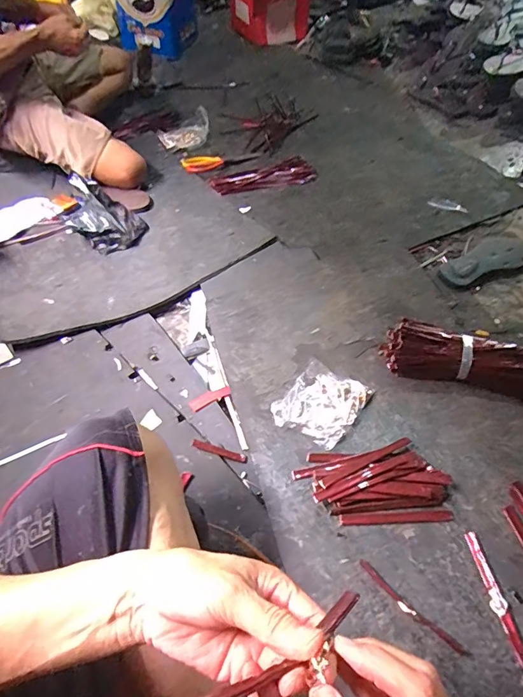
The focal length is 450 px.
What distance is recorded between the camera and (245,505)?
62.0 cm

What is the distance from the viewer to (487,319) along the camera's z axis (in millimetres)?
833

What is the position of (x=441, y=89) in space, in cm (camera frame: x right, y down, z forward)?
(56.8, -81.7, 141.8)

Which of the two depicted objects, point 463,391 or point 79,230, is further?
point 79,230

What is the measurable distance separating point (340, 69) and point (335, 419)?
4.716ft

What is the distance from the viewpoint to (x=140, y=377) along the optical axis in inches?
30.47

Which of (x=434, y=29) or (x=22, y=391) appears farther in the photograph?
(x=434, y=29)

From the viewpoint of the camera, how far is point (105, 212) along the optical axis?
1.050 meters

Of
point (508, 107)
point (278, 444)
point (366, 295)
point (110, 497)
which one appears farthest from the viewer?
point (508, 107)

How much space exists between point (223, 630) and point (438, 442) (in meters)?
0.450

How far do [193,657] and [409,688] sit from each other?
0.452ft

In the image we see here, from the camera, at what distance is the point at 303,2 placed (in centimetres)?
165.2

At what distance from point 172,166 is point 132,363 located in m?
0.737

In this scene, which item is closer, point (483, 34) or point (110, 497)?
point (110, 497)

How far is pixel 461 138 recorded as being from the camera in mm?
1271

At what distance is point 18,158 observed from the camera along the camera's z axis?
46.65 inches

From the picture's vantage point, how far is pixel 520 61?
134.3 cm

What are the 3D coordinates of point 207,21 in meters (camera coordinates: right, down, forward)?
(-0.198, -1.202, 1.655)

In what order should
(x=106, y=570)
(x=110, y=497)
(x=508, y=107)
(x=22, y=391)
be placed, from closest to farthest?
(x=106, y=570), (x=110, y=497), (x=22, y=391), (x=508, y=107)

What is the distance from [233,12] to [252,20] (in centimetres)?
7.6

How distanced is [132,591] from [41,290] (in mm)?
797

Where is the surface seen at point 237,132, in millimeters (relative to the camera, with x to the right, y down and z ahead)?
(-72, -651, 1356)

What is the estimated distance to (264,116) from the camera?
1.366 metres
